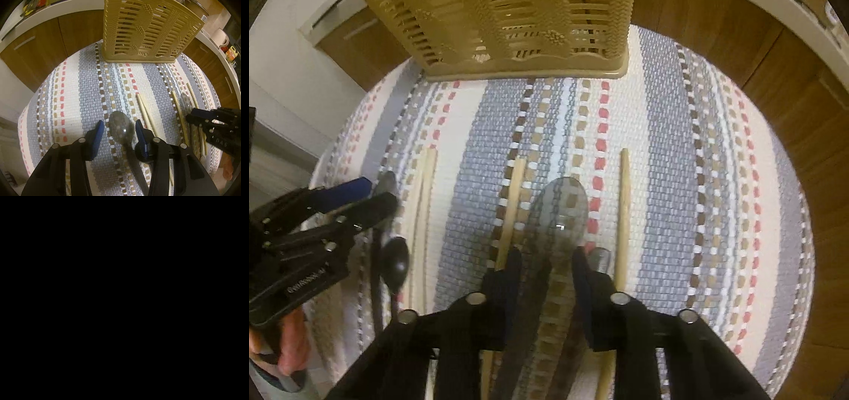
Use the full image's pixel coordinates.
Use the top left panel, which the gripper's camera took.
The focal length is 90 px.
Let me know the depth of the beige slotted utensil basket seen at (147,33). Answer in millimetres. 112 mm
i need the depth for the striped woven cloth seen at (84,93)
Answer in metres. 0.141 m
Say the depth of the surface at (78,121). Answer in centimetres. 12.5 cm
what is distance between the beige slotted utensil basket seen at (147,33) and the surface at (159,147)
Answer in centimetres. 15.0 cm
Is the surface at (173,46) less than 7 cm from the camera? No
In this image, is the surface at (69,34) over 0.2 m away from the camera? Yes
